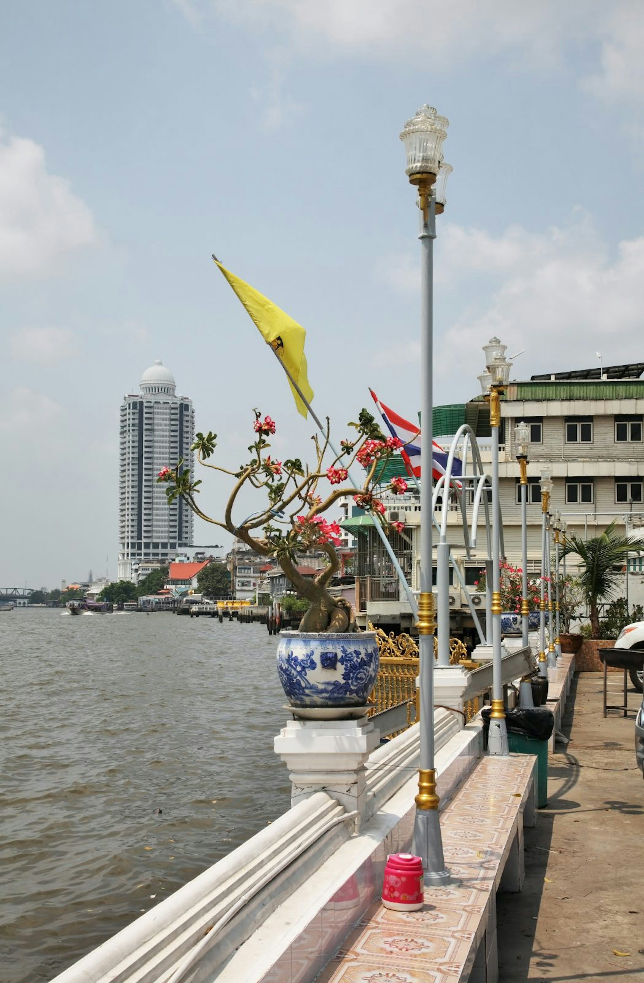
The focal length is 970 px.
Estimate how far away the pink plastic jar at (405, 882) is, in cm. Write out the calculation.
Endpoints: (402, 853), (402, 911)
True size ≈ 28.6 cm
Size in pixels = 911 − 853 = 58 px
Depth = focal length × true size ÷ size in pixels = 970 × 28.6 ÷ 58 = 478.3 cm
